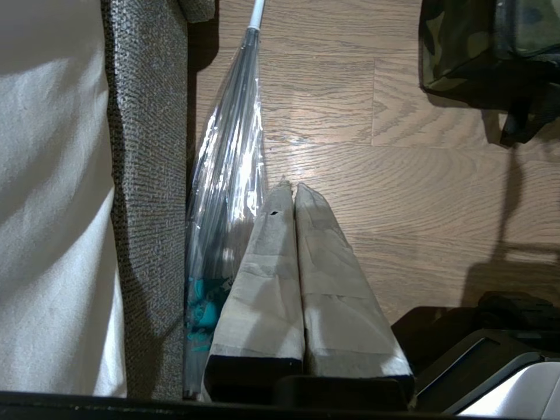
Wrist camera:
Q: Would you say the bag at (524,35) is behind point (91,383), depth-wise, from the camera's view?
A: Yes
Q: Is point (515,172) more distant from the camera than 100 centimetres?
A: No
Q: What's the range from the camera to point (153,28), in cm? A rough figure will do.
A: Point (153,28) appears at a camera distance of 30 centimetres.
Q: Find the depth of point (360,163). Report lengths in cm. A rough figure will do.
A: The range from the camera to point (360,163) is 57 centimetres.
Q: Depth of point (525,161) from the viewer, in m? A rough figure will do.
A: Relative to the camera, point (525,161) sits at a depth of 0.58 metres.
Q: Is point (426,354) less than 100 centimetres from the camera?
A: Yes
